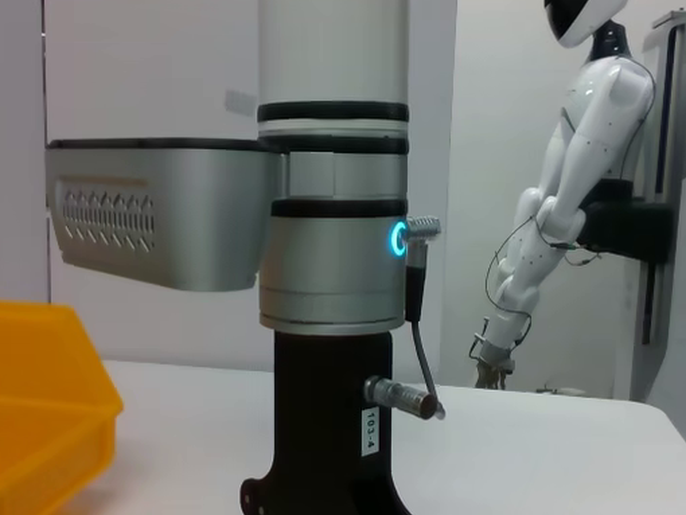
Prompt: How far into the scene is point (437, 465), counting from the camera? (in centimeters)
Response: 59.2 centimeters

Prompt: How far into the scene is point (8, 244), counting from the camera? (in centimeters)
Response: 81.8 centimeters

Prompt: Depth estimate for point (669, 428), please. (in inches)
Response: 27.1 inches

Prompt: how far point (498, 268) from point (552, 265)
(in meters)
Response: 0.182 meters

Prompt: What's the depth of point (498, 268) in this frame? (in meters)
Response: 2.049 meters

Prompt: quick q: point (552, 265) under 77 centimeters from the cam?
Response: nope

